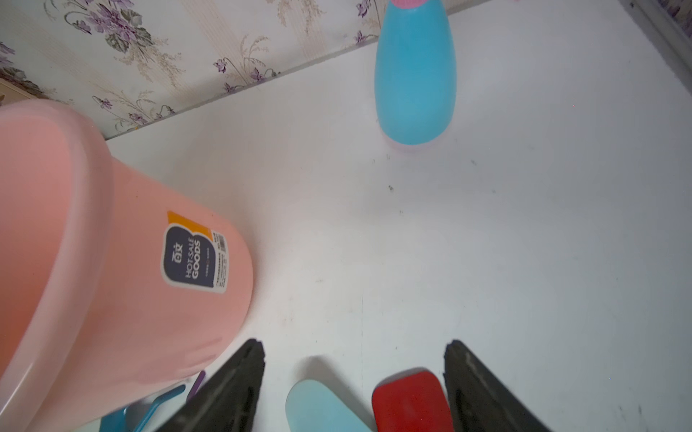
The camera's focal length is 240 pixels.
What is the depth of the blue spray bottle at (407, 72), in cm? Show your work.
Physical span: about 7.2 cm
Endpoints: (375, 72), (456, 72)
Apparent span = 456 - 375 = 81 px
Distance from the camera = focal length * physical span / apparent span = 240 * 7.2 / 81 = 21.3 cm
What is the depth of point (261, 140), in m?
0.346
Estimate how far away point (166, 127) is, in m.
0.405
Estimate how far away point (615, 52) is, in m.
0.261
